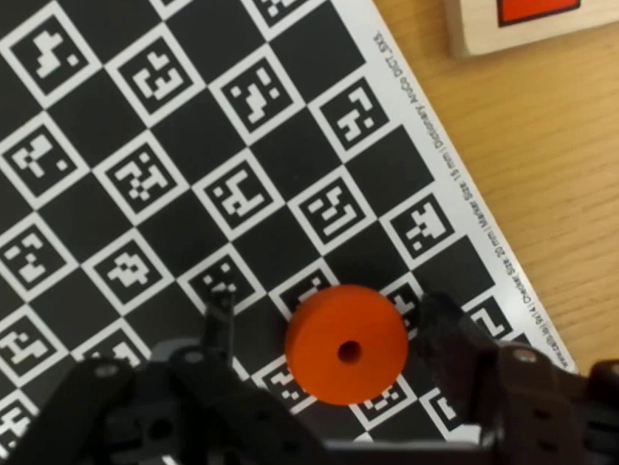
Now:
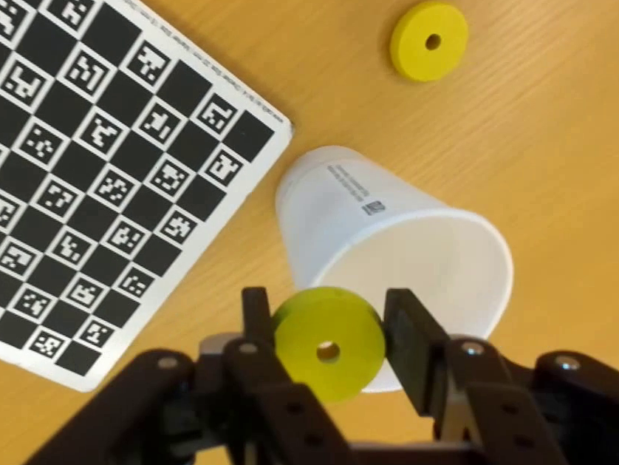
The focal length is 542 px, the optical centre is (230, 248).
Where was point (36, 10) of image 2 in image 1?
[307, 107]
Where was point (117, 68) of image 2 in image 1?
[378, 220]
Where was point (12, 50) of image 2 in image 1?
[248, 148]
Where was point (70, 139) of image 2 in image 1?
[266, 294]
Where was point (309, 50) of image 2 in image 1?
out of view
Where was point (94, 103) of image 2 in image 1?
[322, 257]
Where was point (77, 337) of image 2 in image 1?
out of view
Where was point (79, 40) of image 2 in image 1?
[345, 165]
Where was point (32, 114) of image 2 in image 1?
[230, 242]
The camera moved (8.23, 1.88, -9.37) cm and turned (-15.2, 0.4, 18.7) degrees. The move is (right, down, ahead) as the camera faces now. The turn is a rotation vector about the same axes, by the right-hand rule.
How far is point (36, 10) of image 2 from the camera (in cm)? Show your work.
In image 1: (307, 107)
Lens distortion: small
Corrected for the turn = (307, 107) rotated by (15.2, -0.4, -18.7) degrees = (232, -79)
Disparity in x = 232 - 36 = 196 px
Pixels from centre = 232 - 230 = 2 px
Depth = (focal length * move right - pixels from centre * move ahead) / disparity = (542 * 8.23 - 2 * (-9.37)) / 196 = (4460.66 - (-18.74)) / 196 = 4479.4 / 196 = 22.9 cm
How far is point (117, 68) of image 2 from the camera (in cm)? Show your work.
In image 1: (378, 220)
Lens distortion: small
Corrected for the turn = (378, 220) rotated by (15.2, -0.4, -18.7) degrees = (341, 23)
Disparity in x = 341 - 117 = 224 px
Pixels from centre = 341 - 230 = 111 px
Depth = (focal length * move right - pixels from centre * move ahead) / disparity = (542 * 8.23 - 111 * (-9.37)) / 224 = (4460.66 - (-1040.07)) / 224 = 5500.73 / 224 = 24.6 cm
